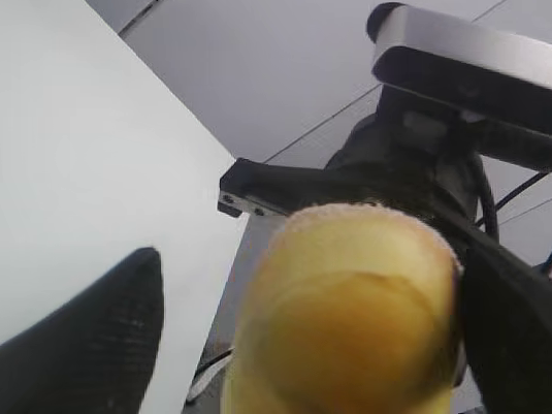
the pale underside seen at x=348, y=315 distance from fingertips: 2cm
